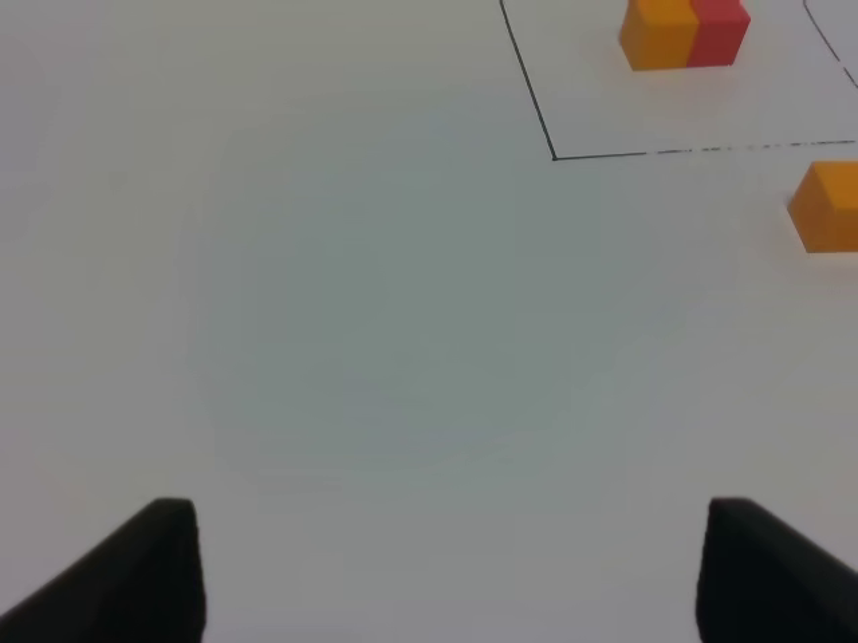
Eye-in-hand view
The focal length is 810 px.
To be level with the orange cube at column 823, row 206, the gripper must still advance 359 mm.
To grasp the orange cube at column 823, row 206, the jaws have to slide right.
